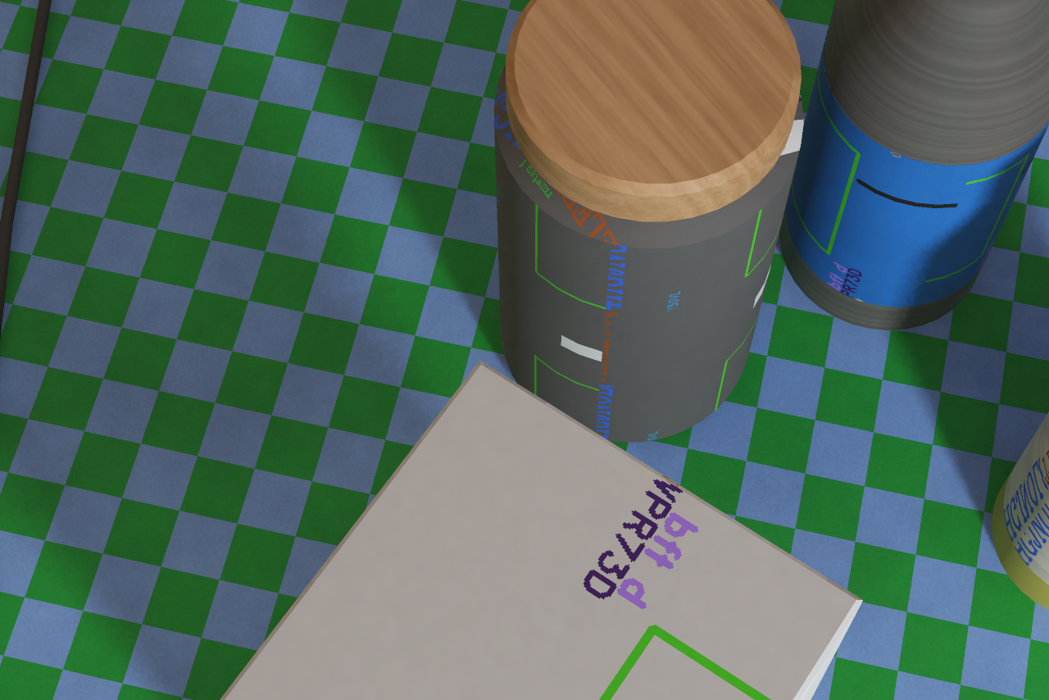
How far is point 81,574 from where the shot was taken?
509 millimetres

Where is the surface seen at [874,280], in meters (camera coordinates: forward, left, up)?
(0.514, -0.095, 0.019)

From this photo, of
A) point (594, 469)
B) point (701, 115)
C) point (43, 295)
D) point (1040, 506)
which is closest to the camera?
point (594, 469)

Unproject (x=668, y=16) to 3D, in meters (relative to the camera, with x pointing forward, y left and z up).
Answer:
(0.418, -0.032, 0.074)

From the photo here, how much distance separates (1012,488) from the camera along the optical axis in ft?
1.61

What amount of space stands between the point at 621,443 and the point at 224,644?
0.12m

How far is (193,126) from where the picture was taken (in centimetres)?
56.9

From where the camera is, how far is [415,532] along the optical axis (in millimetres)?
279

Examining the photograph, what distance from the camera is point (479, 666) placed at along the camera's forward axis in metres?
0.27

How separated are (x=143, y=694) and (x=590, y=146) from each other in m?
0.20

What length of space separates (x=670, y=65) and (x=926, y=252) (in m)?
0.12

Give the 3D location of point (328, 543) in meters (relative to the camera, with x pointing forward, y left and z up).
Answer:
(0.512, 0.053, -0.052)

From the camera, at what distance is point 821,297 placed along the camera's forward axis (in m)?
0.54

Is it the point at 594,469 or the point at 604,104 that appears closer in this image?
the point at 594,469

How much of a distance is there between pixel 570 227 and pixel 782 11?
7.78 inches

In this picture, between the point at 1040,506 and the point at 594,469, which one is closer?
the point at 594,469

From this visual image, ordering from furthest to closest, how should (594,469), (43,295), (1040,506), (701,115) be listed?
(43,295)
(1040,506)
(701,115)
(594,469)

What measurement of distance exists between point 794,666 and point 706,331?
0.20 meters

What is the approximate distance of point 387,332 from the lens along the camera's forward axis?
53.9 cm

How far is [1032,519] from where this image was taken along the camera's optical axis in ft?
1.57

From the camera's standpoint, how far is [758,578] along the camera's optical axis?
0.906 feet

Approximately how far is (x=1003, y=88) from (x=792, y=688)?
21.3 cm
